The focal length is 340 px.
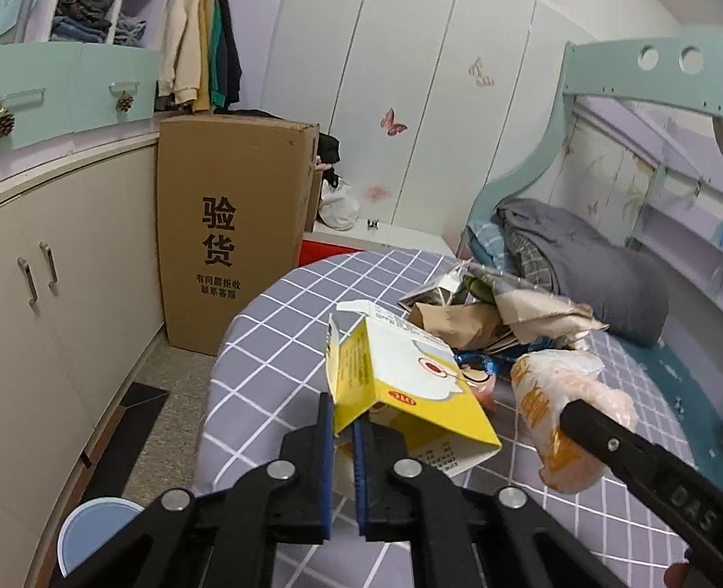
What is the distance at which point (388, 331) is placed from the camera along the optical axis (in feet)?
0.525

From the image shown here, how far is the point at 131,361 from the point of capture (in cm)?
90.8

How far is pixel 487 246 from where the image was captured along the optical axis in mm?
1501

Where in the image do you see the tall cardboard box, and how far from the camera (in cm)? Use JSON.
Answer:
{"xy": [232, 224], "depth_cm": 92.7}

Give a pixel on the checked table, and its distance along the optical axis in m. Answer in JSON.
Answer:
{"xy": [270, 345], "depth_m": 0.267}

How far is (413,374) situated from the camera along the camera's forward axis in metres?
0.130

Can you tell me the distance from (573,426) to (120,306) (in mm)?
1048

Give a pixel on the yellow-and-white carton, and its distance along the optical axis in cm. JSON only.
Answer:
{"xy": [401, 390], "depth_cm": 11.5}

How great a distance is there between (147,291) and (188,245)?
0.221 m

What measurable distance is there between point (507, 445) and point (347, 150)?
1.512 m

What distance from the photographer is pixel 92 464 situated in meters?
0.641

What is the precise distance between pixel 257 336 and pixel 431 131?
4.916 feet

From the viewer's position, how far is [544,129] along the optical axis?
1417 millimetres

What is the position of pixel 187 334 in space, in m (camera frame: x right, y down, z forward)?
(-0.635, 0.142, 1.121)

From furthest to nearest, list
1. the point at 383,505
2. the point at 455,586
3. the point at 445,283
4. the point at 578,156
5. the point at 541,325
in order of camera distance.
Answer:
the point at 578,156 → the point at 445,283 → the point at 541,325 → the point at 383,505 → the point at 455,586

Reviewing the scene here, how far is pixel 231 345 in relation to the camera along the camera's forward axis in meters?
0.256

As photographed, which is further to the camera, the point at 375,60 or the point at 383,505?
the point at 375,60

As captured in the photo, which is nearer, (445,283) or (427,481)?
(427,481)

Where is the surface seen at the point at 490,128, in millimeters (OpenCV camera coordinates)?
(641, -814, 1441)

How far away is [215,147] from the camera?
2.643 feet
